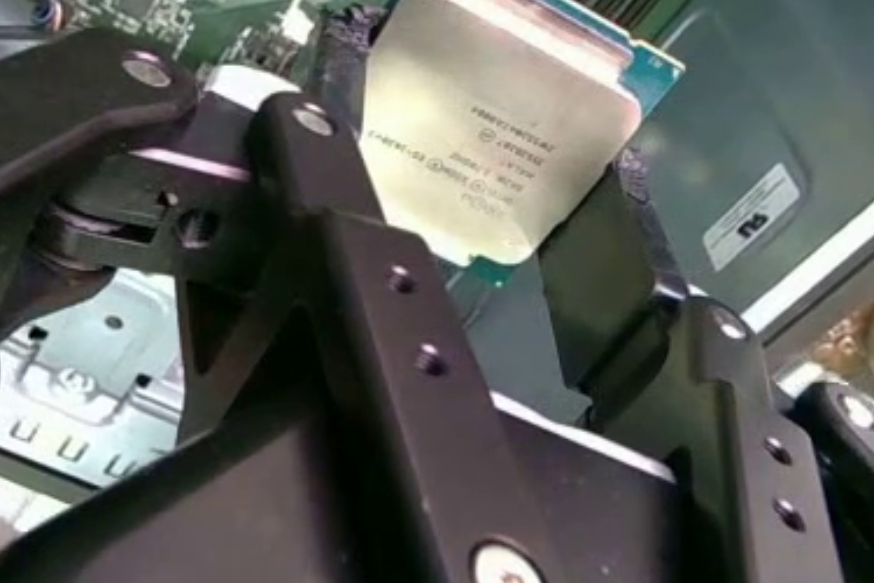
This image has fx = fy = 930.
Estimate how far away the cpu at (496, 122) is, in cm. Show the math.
True span ≈ 4.2 cm
Edge pixels: (370, 50), (595, 179)
Span in pixels = √((595 - 370)² + (179 - 50)²) = 259 px
Distance from the camera = focal length · true span / span in pixels = 930 · 4.2 / 259 = 15.1 cm
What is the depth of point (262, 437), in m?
0.072
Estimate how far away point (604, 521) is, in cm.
8.1
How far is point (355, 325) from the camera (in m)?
0.078
